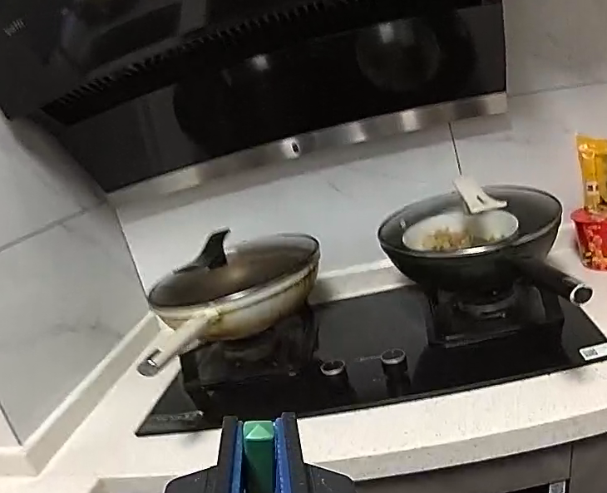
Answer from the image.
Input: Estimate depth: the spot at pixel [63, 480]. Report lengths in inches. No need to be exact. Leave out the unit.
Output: 26
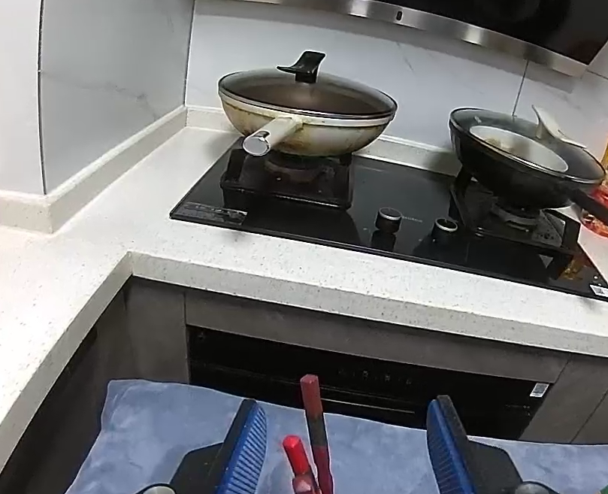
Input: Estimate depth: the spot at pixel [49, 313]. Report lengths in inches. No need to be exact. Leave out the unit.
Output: 18
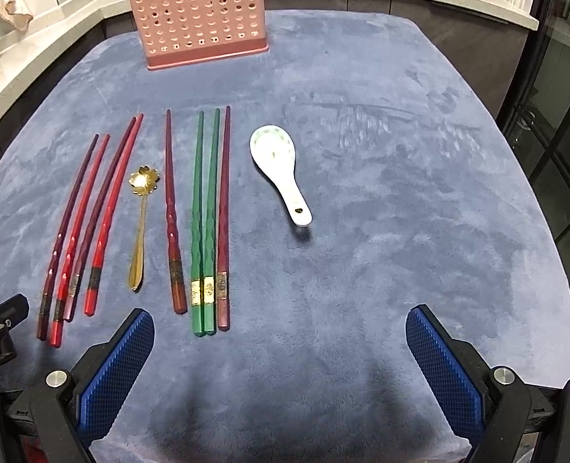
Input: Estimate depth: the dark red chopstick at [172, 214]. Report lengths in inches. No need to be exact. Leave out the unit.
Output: 10
